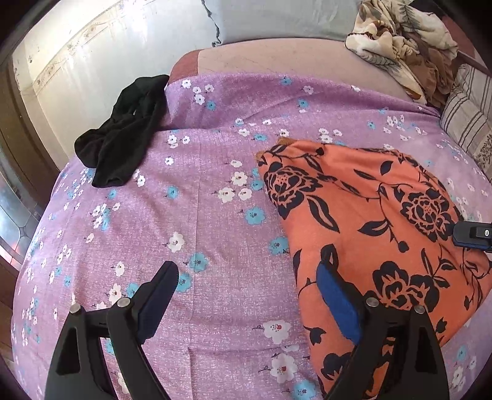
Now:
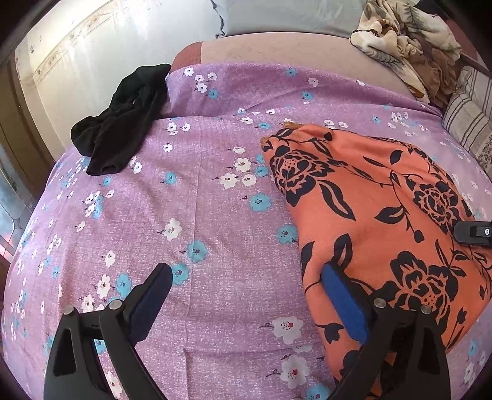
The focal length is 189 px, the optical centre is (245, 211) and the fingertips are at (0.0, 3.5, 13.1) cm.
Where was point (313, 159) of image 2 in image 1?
[303, 174]
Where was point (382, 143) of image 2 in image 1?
[373, 154]
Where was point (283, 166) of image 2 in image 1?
[276, 182]
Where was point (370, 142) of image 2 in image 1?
[361, 155]
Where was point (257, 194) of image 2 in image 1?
[252, 207]
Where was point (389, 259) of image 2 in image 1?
[372, 269]
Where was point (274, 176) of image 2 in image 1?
[268, 190]
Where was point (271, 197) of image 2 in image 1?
[265, 211]
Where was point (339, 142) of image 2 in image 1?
[330, 156]
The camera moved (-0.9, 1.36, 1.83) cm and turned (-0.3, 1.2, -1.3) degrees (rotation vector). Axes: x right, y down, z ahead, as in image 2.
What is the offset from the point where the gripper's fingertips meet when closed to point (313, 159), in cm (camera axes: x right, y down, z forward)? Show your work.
Same point in image 1: (303, 174)
Lens distortion: too large to triangulate
Depth ≈ 15.3 cm
Right of the camera ≈ 6.0 cm
Down from the camera ≈ -4.6 cm
Offset = (right, down, depth) - fingertips = (6.0, -4.6, 15.3) - (0.0, 3.5, 13.1) = (6.0, -8.1, 2.2) cm
If I closed now, would that point be between the fingertips? no
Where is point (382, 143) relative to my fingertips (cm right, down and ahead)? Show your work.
Same point in image 1: (373, 154)
Lens distortion: too large to triangulate
Depth ≈ 16.6 cm
Right of the camera ≈ 16.1 cm
Down from the camera ≈ -8.0 cm
Offset = (right, down, depth) - fingertips = (16.1, -8.0, 16.6) - (0.0, 3.5, 13.1) = (16.1, -11.5, 3.5) cm
If I closed now, would that point be between the fingertips? no
